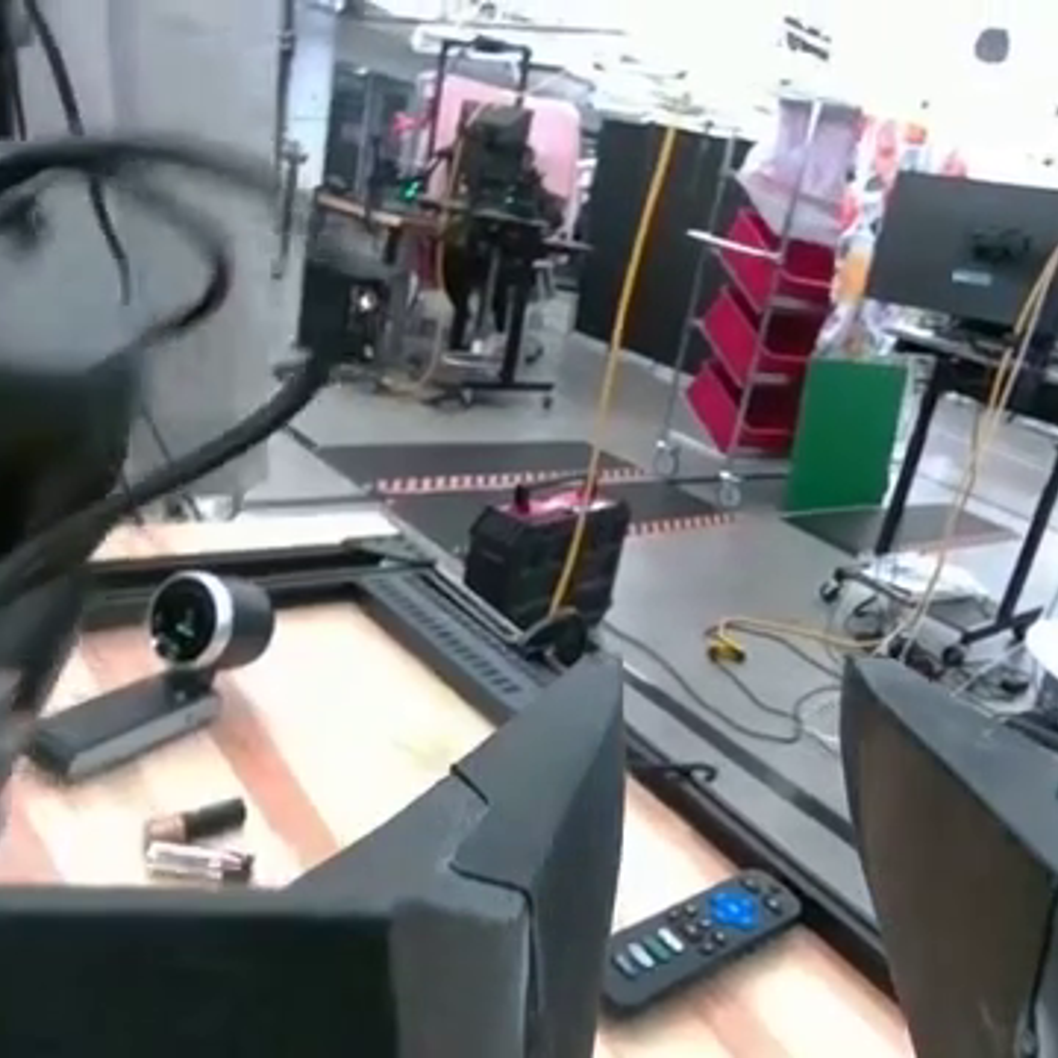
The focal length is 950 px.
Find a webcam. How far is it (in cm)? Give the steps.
Pixel: (207, 612)
Opposite edges: (76, 780), (247, 583)
Apparent size = sqrt((247 - 76)^2 + (780 - 583)^2) = 261 px
Real size: about 14.1 cm
Distance = focal length * real size / apparent size = 950 * 14.1 / 261 = 51.3 cm
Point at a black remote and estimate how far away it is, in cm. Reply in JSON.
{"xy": [677, 944], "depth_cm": 46.9}
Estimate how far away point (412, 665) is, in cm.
70.8
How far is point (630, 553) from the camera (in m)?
3.608
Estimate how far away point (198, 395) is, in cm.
243.0
